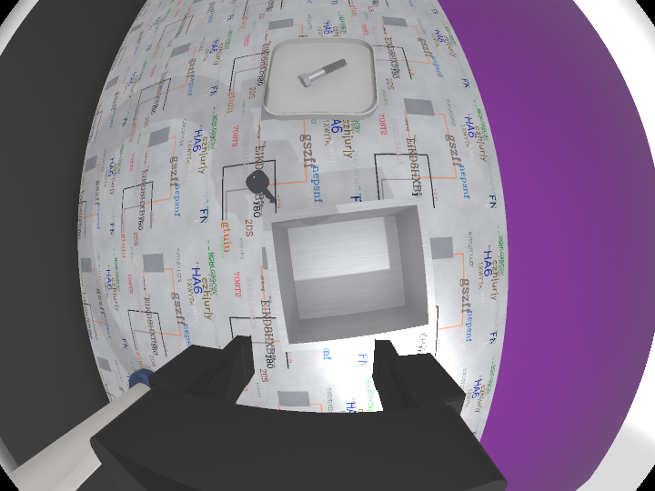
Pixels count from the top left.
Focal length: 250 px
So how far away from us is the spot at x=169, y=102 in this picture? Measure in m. 0.287 m.
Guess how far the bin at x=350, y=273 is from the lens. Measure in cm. I'd estimate 27.7 cm.
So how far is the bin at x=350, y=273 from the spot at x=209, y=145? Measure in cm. Close to 24.8 cm.
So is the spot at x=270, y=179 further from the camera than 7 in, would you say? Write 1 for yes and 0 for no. 1
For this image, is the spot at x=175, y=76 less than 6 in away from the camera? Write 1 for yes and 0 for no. 0
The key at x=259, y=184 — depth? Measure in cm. It's about 27.9 cm away.
